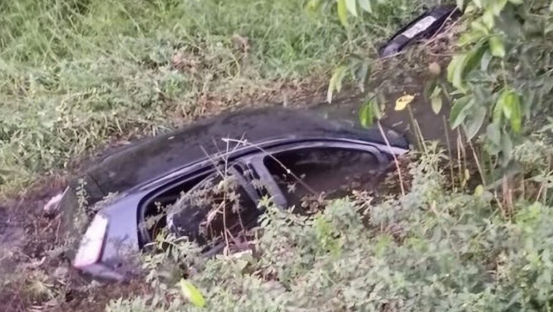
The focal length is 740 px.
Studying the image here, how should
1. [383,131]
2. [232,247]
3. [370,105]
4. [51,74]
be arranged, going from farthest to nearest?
[51,74]
[383,131]
[232,247]
[370,105]

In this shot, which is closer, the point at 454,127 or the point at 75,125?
the point at 454,127

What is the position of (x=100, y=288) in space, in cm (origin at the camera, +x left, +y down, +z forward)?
(95, 71, 396)

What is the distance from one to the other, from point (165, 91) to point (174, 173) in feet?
9.73

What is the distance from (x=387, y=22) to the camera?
24.3 feet

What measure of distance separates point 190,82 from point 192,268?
4283mm

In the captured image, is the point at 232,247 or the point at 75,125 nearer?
the point at 232,247

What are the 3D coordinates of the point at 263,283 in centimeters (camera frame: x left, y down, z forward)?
(4, 45, 259)

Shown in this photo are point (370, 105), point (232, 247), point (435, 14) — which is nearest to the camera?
point (370, 105)

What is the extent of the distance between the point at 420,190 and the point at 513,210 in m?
0.37

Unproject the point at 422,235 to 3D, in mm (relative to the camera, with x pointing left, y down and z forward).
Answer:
(-549, 299, 2764)

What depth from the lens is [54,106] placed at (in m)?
6.66

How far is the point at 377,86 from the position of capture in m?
3.12

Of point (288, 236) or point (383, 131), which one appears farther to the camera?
point (383, 131)

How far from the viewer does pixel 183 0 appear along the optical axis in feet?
25.7

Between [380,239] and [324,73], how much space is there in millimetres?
4438

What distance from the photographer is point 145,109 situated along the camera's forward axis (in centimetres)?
681

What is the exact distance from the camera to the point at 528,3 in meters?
2.08

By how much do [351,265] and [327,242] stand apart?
440 mm

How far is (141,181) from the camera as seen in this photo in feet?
13.4

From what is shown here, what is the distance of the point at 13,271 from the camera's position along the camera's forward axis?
4.60 meters

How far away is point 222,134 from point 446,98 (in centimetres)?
192

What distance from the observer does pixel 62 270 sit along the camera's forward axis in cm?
429
